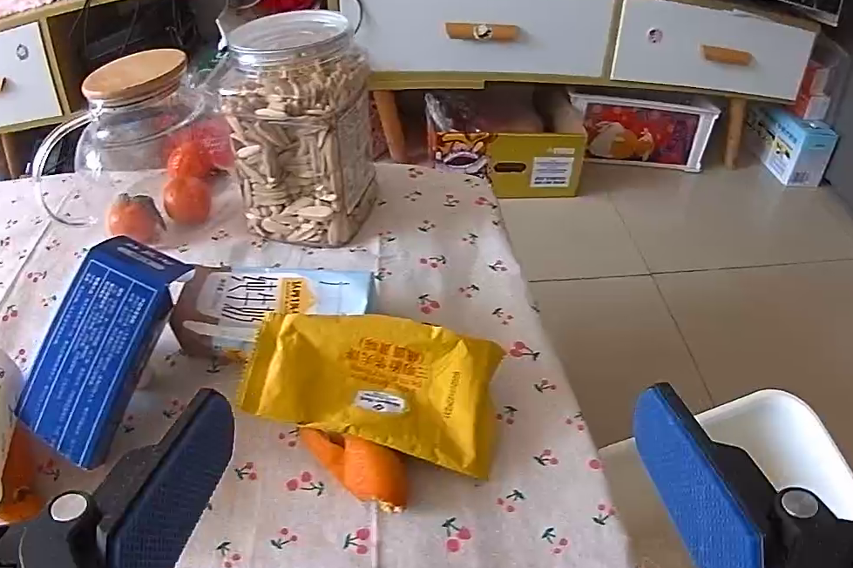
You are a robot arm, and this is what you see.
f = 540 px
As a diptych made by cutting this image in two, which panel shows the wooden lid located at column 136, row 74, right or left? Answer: Left.
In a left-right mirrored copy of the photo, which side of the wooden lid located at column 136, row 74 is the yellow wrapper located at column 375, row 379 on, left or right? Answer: Left.
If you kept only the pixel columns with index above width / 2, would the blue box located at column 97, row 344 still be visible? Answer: No.
